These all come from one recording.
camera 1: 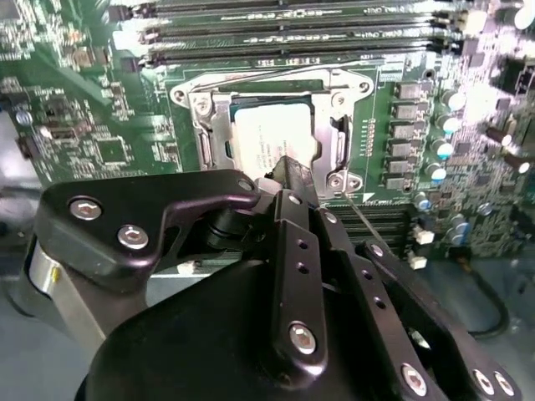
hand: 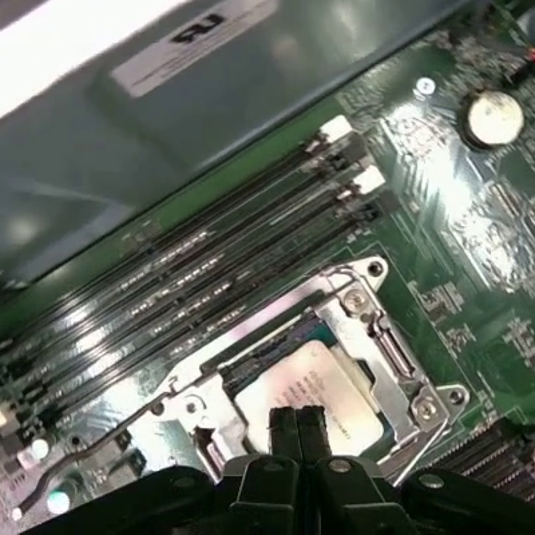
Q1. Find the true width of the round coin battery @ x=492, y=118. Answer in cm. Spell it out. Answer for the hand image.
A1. two centimetres

